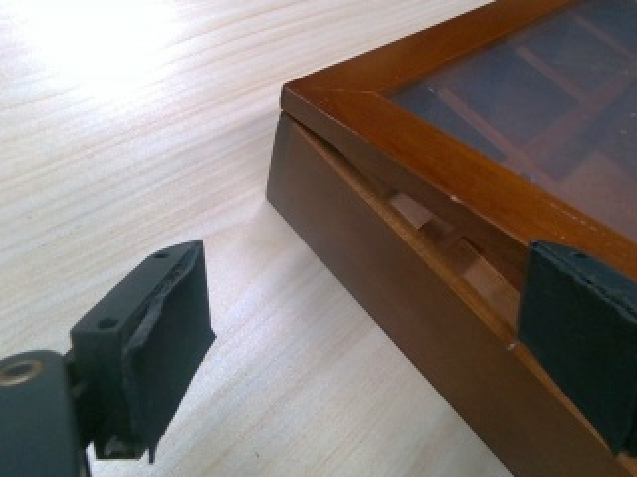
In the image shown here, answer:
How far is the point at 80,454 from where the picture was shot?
1.95 inches

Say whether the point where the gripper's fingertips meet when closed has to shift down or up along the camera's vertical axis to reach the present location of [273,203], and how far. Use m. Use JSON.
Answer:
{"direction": "up", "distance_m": 0.023}

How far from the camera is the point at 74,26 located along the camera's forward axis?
0.732ft

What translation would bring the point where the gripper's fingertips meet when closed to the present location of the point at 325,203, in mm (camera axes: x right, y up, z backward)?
(-8, 21, -51)

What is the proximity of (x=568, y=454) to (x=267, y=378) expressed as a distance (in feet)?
0.312

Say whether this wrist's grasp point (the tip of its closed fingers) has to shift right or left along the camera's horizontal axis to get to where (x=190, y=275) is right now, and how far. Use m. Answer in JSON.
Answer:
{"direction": "left", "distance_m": 0.036}

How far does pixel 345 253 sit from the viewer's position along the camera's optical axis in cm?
17.0

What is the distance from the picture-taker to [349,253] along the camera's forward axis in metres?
0.167

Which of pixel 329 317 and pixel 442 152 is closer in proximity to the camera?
pixel 442 152

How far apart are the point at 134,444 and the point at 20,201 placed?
14.2cm

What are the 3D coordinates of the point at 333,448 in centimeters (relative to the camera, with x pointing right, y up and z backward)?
(0.5, -7.2, -14.7)

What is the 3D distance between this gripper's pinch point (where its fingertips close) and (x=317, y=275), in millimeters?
68

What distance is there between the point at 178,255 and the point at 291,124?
3.31 inches

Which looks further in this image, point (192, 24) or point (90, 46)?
point (192, 24)

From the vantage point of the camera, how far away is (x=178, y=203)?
0.601 ft

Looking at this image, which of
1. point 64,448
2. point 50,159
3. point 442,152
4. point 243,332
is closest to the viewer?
point 64,448

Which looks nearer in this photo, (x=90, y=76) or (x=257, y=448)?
(x=257, y=448)

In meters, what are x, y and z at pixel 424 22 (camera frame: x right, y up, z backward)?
(0.074, 0.150, -0.298)

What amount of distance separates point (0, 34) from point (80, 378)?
0.731 feet

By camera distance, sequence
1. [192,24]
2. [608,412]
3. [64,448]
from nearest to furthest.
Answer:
[64,448]
[608,412]
[192,24]

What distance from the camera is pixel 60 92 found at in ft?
0.655

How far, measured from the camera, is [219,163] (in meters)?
0.198

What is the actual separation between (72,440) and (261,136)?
0.178m

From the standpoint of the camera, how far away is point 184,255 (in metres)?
0.089

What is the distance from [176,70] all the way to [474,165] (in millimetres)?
163

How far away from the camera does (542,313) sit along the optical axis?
0.285 feet

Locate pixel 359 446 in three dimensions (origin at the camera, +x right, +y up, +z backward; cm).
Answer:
(1.4, -7.2, -14.9)
